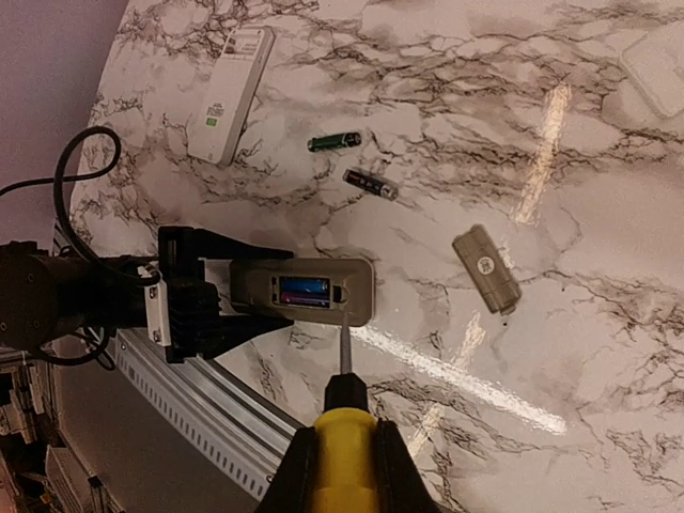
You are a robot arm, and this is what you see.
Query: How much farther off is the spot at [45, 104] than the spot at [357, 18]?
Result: 192 mm
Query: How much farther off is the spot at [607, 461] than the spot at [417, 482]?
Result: 118 mm
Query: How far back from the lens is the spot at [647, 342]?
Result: 175 mm
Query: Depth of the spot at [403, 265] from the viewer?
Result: 258 mm
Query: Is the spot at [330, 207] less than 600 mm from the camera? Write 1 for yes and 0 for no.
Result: 1
